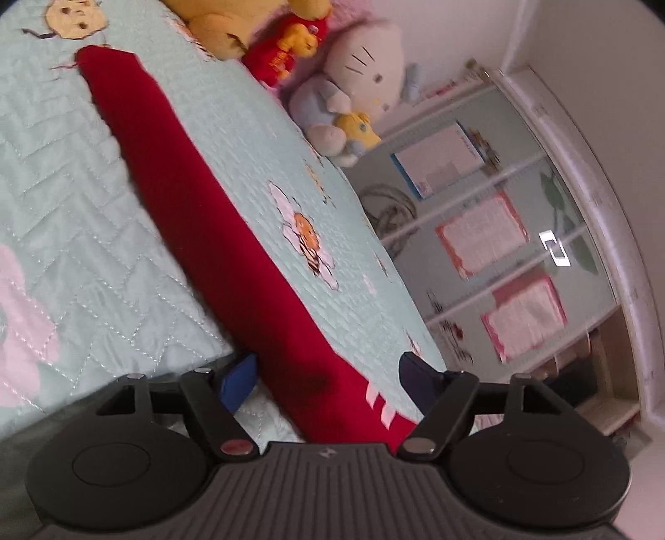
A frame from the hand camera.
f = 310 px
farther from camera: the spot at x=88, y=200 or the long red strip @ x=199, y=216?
The long red strip @ x=199, y=216
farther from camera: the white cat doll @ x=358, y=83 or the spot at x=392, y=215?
The spot at x=392, y=215
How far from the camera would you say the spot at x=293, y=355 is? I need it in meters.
0.16 m
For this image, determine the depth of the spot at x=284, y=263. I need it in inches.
11 in
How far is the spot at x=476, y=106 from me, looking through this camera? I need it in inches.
77 in
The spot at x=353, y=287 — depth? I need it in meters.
0.46 m
